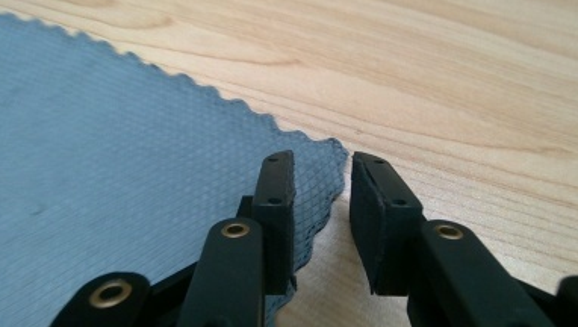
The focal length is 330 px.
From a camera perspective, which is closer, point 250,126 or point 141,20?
point 250,126

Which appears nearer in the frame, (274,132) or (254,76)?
(274,132)

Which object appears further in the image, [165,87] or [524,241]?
[165,87]

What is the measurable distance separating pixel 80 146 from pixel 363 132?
0.339 ft

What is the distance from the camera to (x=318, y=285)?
0.334 ft

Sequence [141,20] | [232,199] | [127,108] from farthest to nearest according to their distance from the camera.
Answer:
1. [141,20]
2. [127,108]
3. [232,199]

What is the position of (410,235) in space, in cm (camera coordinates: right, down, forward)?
(2.7, 1.6, 7.2)

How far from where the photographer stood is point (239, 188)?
0.349 feet

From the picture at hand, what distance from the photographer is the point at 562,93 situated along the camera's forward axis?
0.14m

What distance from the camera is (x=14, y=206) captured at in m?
0.10

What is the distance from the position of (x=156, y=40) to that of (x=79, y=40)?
3.5cm

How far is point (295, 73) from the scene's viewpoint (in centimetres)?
14.2

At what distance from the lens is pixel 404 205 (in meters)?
0.07

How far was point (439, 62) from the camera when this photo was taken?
146 mm

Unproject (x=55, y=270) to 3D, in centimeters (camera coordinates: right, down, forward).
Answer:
(-6.4, 2.9, 9.0)

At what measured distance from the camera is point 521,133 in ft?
0.42

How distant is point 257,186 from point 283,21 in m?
0.11

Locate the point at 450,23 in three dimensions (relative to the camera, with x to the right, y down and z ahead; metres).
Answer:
(0.078, -0.068, 0.158)

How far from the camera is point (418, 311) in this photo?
70 mm

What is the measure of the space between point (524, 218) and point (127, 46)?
170 millimetres

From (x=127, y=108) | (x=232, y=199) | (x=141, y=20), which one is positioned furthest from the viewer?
(x=141, y=20)

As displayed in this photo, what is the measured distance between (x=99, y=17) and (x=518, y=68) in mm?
195
